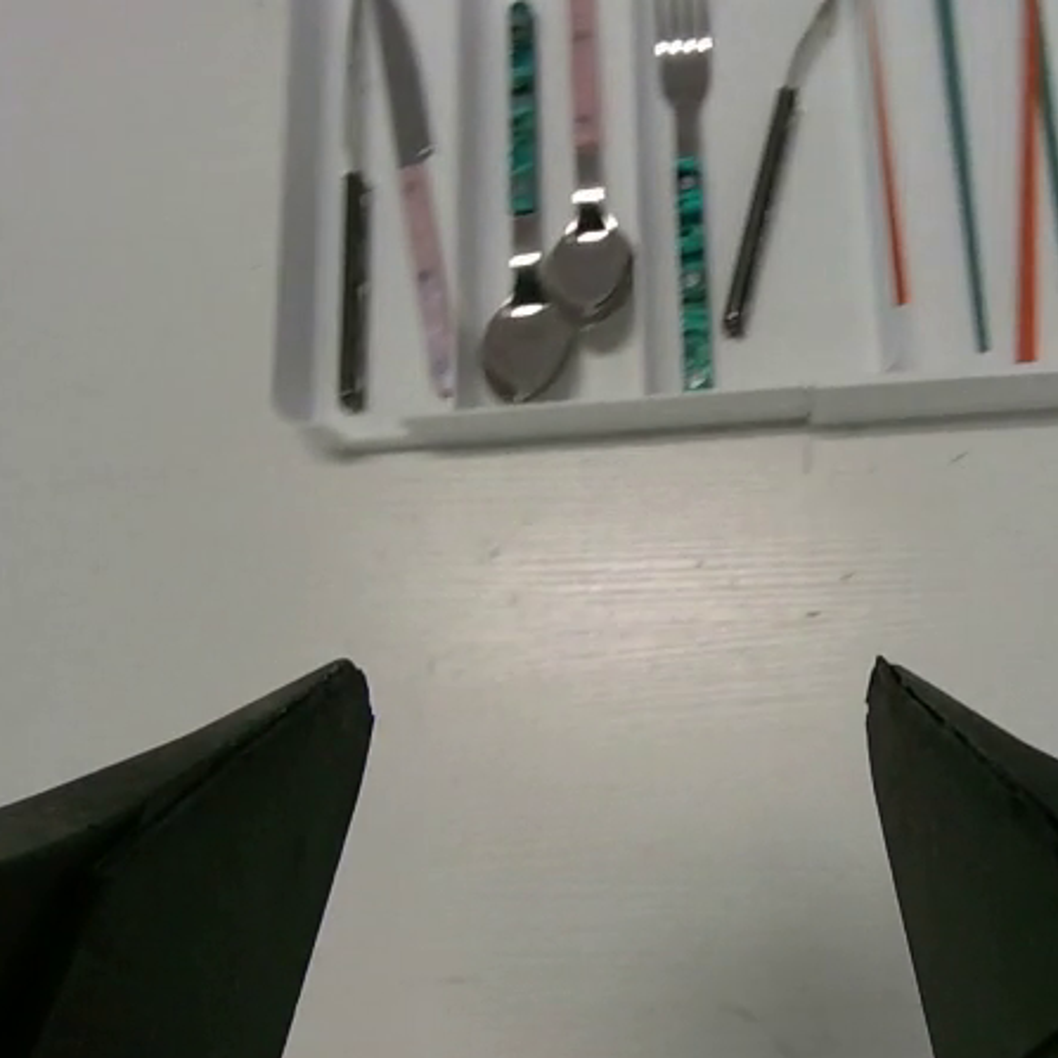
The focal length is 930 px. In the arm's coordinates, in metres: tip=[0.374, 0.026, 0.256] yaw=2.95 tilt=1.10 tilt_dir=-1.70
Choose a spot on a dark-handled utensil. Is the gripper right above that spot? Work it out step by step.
Dark-handled utensil: at (784, 117)
Going straight down, the gripper lands at: (708, 743)
Error right in the image ≈ 0.036 m
Error up in the image ≈ 0.278 m
Image right, in the arm's axes = (cos(yaw), sin(yaw)) = (cos(2.95), sin(2.95)) = (-0.982, 0.190)
Image up, in the arm's axes = (-sin(yaw), cos(yaw)) = (-0.190, -0.982)
Move = error right × image right + error up × image up = 0.036 × (-0.982, 0.190) + 0.278 × (-0.190, -0.982) = (-0.088, -0.266) m
Goal = tip + move = (0.374, 0.026) + (-0.088, -0.266) = (0.286, -0.240) m
Distance to move = √((-0.088)² + (-0.266)²) = 0.280 m
Lined up (within 0.02 m)? 0.280 ≥ 0.02, so no
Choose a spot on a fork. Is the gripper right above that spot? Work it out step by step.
Fork: at (689, 65)
Going straight down, the gripper lands at: (708, 743)
Error right in the image ≈ -0.008 m
Error up in the image ≈ 0.313 m
Image right, in the arm's axes = (cos(yaw), sin(yaw)) = (cos(2.95), sin(2.95)) = (-0.982, 0.190)
Image up, in the arm's axes = (-sin(yaw), cos(yaw)) = (-0.190, -0.982)
Move = error right × image right + error up × image up = -0.008 × (-0.982, 0.190) + 0.313 × (-0.190, -0.982) = (-0.052, -0.309) m
Goal = tip + move = (0.374, 0.026) + (-0.052, -0.309) = (0.322, -0.283) m
Distance to move = √((-0.052)² + (-0.309)²) = 0.313 m
Lined up (within 0.02 m)? 0.313 ≥ 0.02, so no
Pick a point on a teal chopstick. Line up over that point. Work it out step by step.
Teal chopstick: at (957, 93)
Going straight down, the gripper lands at: (708, 743)
Error right in the image ≈ 0.114 m
Error up in the image ≈ 0.290 m
Image right, in the arm's axes = (cos(yaw), sin(yaw)) = (cos(2.95), sin(2.95)) = (-0.982, 0.190)
Image up, in the arm's axes = (-sin(yaw), cos(yaw)) = (-0.190, -0.982)
Move = error right × image right + error up × image up = 0.114 × (-0.982, 0.190) + 0.290 × (-0.190, -0.982) = (-0.167, -0.263) m
Goal = tip + move = (0.374, 0.026) + (-0.167, -0.263) = (0.207, -0.237) m
Distance to move = √((-0.167)² + (-0.263)²) = 0.312 m
Lined up before moving (within 0.02 m)? 0.312 ≥ 0.02, so no
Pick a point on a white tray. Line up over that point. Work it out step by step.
White tray: at (831, 356)
Going straight down, the gripper lands at: (708, 743)
Error right in the image ≈ 0.055 m
Error up in the image ≈ 0.165 m
Image right, in the arm's axes = (cos(yaw), sin(yaw)) = (cos(2.95), sin(2.95)) = (-0.982, 0.190)
Image up, in the arm's axes = (-sin(yaw), cos(yaw)) = (-0.190, -0.982)
Move = error right × image right + error up × image up = 0.055 × (-0.982, 0.190) + 0.165 × (-0.190, -0.982) = (-0.085, -0.152) m
Goal = tip + move = (0.374, 0.026) + (-0.085, -0.152) = (0.289, -0.126) m
Distance to move = √((-0.085)² + (-0.152)²) = 0.174 m
Lined up before moving (within 0.02 m)? 0.174 ≥ 0.02, so no
